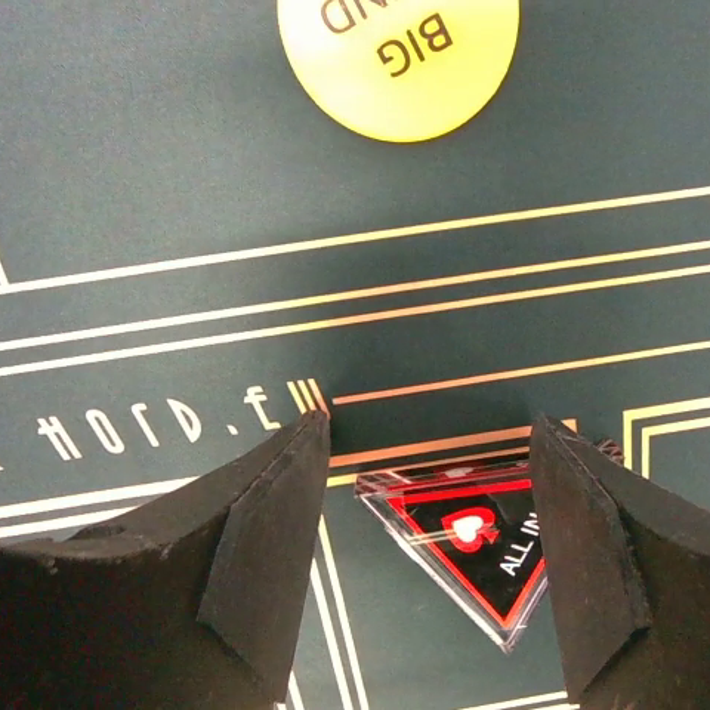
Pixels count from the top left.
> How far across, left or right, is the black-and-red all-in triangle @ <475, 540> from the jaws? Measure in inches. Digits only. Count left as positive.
-0.5
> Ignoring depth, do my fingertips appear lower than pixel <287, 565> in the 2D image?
no
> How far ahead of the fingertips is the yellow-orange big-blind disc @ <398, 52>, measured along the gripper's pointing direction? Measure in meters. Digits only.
0.043
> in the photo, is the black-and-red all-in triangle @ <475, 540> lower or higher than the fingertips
lower
